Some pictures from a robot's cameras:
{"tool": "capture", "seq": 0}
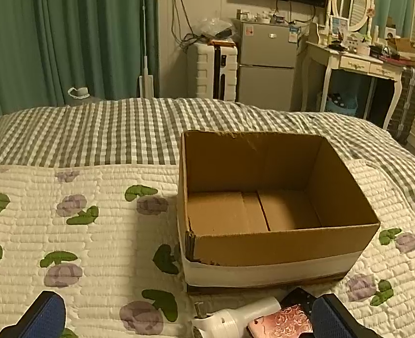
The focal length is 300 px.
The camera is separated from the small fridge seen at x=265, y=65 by 196 cm.
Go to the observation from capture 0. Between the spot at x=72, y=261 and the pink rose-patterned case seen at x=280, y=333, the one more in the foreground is the pink rose-patterned case seen at x=280, y=333.
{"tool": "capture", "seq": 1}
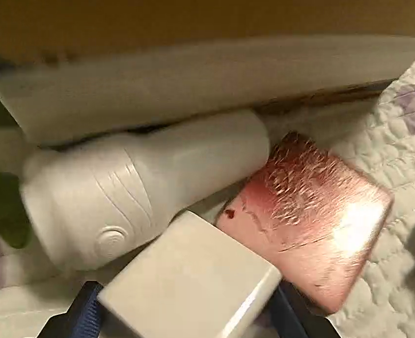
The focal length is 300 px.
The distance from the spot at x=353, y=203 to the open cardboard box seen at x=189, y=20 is 10 cm.
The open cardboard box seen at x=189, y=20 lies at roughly 8 cm from the camera.
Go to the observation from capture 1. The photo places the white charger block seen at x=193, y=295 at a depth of 9 cm.
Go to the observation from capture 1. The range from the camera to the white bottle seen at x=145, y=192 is 10 cm.
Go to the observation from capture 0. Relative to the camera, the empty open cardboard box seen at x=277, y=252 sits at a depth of 29 cm.
